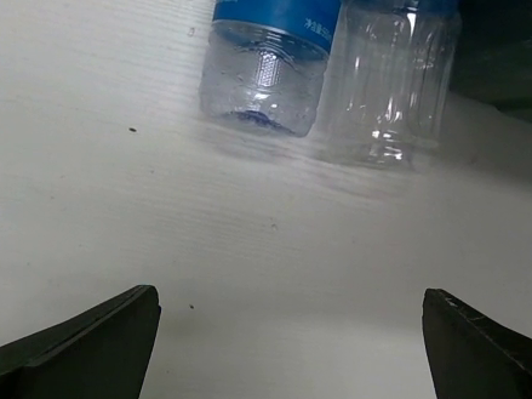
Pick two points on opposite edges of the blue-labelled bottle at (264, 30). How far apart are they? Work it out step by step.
Real size ≈ 5.9 cm
Edge pixels: (212, 20), (331, 44)
Size in pixels = √((331 − 212)² + (44 − 20)²) = 121 px
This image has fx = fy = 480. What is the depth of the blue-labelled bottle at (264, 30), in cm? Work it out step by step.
Depth = focal length × real size / size in pixels = 480 × 5.9 / 121 = 23.4 cm
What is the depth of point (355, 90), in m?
0.258
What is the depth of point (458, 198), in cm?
32.2
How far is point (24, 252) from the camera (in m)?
0.278
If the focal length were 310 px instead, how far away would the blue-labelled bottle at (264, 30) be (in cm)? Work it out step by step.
Depth = focal length × real size / size in pixels = 310 × 5.9 / 121 = 15.1 cm
